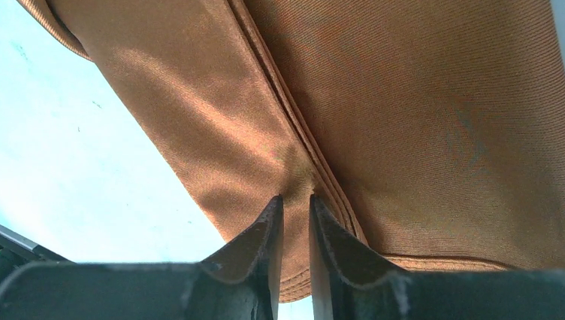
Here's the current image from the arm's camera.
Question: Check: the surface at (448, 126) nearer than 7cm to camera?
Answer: No

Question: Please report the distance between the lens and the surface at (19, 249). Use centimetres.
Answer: The surface at (19, 249) sits about 45.4cm away.

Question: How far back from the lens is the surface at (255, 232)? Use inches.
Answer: About 4.0in.

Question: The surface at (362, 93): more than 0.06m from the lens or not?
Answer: Yes

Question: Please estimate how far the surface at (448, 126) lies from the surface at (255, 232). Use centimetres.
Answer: Around 7.1cm.

